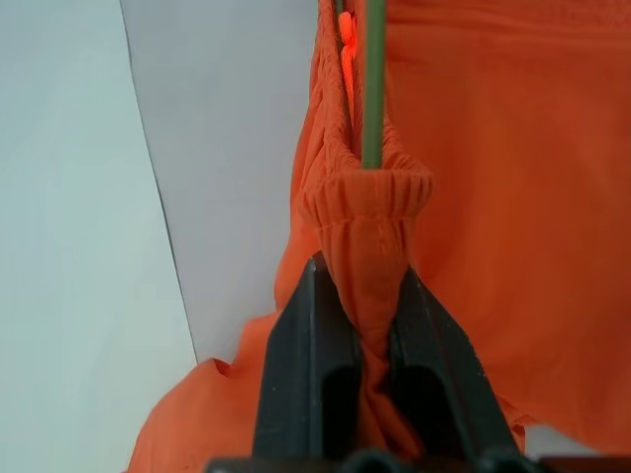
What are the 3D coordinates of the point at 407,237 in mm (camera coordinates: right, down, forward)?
(15, 0, 66)

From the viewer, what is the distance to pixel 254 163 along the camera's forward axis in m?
0.287

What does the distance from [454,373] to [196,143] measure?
29.6cm

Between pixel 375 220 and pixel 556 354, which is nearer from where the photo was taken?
pixel 375 220

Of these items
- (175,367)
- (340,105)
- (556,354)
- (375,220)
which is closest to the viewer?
(375,220)

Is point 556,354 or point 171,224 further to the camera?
point 171,224

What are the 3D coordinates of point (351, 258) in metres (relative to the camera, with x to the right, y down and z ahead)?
(0.006, 0.004, 0.064)

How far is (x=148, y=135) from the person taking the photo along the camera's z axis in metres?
0.337

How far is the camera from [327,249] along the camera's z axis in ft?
0.218

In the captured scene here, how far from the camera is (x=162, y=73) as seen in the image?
13.79 inches

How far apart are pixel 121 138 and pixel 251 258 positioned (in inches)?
7.37

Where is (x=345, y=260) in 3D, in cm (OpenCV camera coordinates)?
(0.5, 0.4, 6.4)

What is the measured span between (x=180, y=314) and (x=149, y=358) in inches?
1.58

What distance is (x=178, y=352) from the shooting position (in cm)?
26.9

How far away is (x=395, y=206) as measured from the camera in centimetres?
6.3

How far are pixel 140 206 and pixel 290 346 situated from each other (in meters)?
0.297

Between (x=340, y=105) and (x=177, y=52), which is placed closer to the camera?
(x=340, y=105)

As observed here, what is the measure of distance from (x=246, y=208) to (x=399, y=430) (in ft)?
0.755

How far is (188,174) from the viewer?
0.310 m

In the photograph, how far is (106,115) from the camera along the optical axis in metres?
0.364

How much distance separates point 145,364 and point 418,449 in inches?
10.29

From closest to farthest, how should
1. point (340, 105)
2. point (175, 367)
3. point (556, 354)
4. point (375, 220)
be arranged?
point (375, 220), point (340, 105), point (556, 354), point (175, 367)

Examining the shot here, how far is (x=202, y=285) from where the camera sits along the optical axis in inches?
10.86
